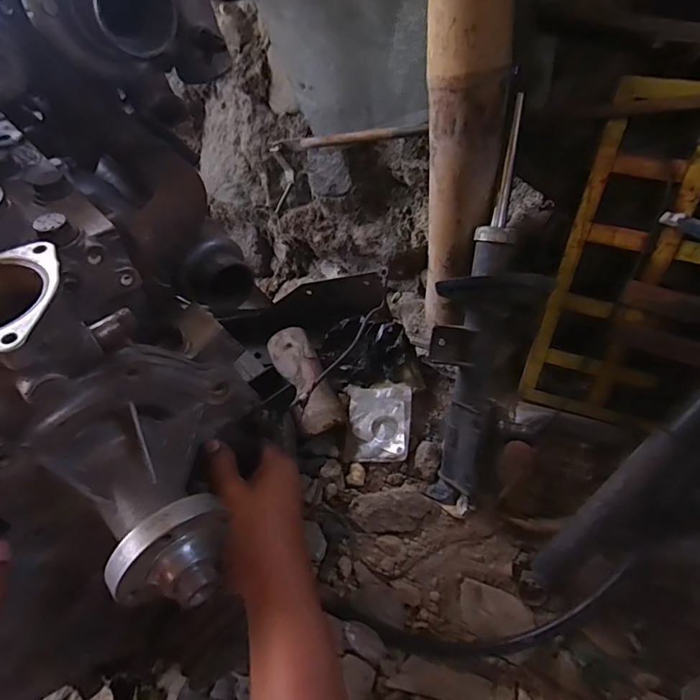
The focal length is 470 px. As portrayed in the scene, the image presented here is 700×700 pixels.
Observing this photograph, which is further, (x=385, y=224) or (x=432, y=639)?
(x=385, y=224)

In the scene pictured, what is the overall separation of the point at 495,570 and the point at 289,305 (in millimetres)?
570

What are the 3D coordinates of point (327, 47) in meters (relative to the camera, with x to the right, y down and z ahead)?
(-0.034, -0.457, 0.711)

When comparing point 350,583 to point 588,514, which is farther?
point 350,583

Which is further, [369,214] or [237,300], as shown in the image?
[369,214]

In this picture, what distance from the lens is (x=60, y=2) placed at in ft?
1.094

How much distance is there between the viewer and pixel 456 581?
2.102 feet

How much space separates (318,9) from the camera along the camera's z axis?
0.689m

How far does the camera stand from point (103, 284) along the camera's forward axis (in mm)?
306

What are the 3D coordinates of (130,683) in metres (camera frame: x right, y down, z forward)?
(-0.275, 0.418, 0.590)

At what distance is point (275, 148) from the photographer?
2.670 feet

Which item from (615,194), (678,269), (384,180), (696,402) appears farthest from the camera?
(384,180)

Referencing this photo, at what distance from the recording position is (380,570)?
653 millimetres

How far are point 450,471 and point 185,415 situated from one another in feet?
1.585

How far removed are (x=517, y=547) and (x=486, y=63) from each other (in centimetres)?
61.6

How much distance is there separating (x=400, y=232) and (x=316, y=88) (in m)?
0.282

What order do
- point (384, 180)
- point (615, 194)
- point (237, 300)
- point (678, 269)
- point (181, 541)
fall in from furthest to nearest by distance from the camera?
point (384, 180), point (615, 194), point (678, 269), point (237, 300), point (181, 541)

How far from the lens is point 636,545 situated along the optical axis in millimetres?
551

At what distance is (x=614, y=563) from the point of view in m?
0.561

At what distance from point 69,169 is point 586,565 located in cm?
69.3

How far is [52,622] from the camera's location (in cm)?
32.7

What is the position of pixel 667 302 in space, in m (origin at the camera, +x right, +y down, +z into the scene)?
(0.428, -0.063, 0.636)

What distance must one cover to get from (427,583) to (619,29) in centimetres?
72.1
